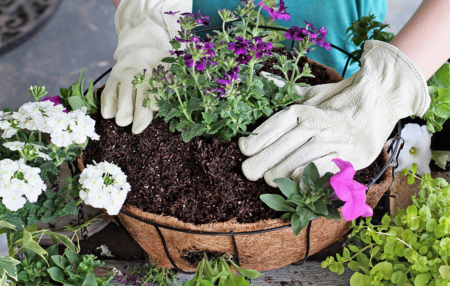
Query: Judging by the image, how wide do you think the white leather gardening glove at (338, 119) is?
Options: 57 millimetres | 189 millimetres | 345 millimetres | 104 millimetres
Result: 104 millimetres
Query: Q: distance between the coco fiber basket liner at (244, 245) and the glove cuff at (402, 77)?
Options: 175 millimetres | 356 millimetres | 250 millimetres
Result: 250 millimetres
